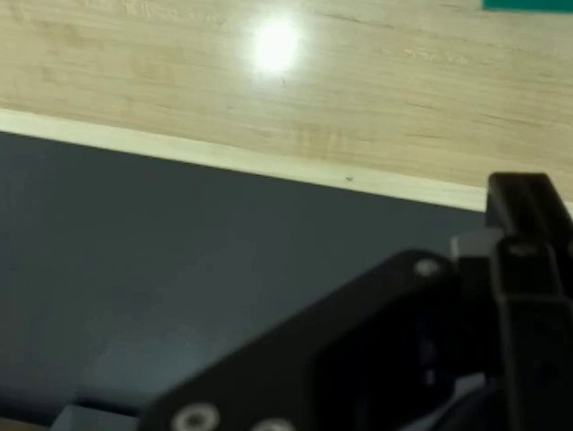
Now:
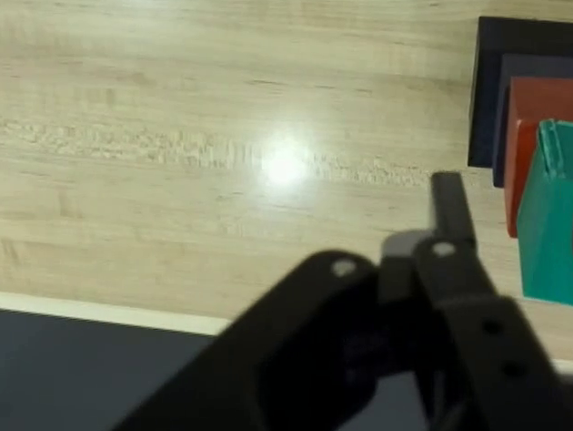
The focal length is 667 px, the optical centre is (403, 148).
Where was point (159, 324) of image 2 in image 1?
[54, 134]
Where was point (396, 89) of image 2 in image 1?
out of view
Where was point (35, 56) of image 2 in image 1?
out of view
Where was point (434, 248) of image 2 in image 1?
on the gripper
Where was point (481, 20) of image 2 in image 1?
out of view
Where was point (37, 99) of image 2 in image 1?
out of view
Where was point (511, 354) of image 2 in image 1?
on the gripper
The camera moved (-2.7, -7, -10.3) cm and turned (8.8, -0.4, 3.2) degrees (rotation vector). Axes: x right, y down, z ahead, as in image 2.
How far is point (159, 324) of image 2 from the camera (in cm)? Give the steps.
Match in image 1: (54, 134)
Lens distortion: small
Corrected for the turn = (54, 134) rotated by (-8.8, 0.4, -3.2) degrees = (59, 256)
Parallax in x = 59 - 159 = -100 px
Pixels from centre = 59 - 403 = -344 px
Depth = (focal length × move right - pixels from centre × move ahead) / parallax = (667 × (-2.7) - (-344) × (-10.3)) / (-100) = (-1800.9 - 3543.2) / (-100) = -5344.1 / (-100) = 53.4 cm
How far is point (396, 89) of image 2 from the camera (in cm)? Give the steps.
Match in image 1: out of view, so can't triangulate
Estimated depth ≈ 42.1 cm
